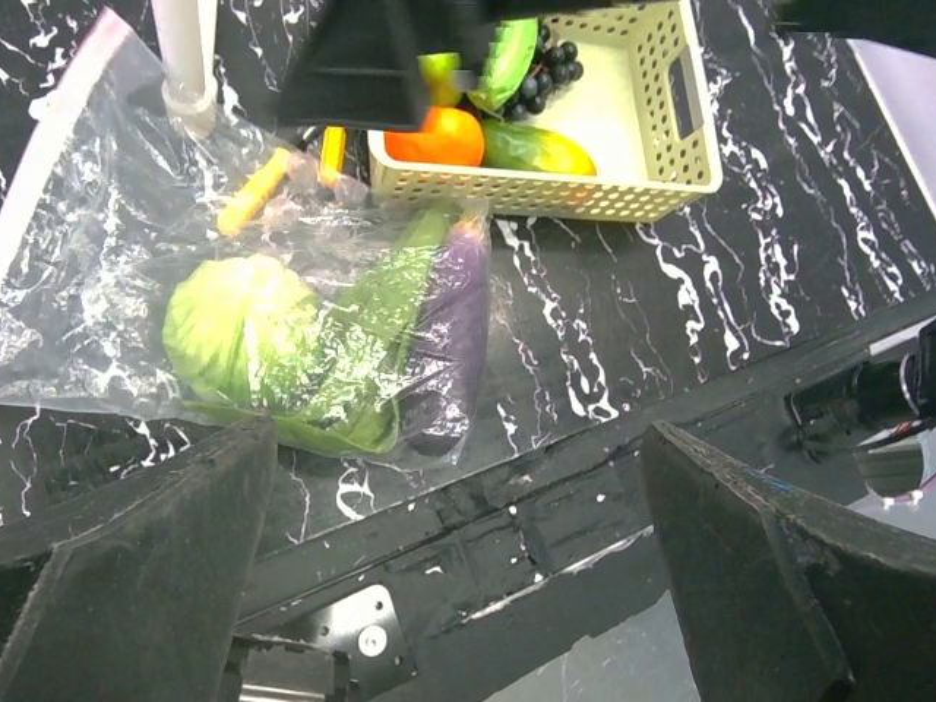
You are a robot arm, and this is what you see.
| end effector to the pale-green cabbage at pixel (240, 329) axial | 179 millimetres |
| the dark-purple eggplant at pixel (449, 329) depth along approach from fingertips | 213 millimetres |
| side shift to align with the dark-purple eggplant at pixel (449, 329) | left by 8 millimetres |
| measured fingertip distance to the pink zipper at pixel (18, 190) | 381 millimetres |
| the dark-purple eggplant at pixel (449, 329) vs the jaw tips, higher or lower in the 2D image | higher |
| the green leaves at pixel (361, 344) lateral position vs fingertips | left by 67 millimetres |
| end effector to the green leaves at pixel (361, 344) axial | 197 millimetres |
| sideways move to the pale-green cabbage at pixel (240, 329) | left by 136 millimetres |
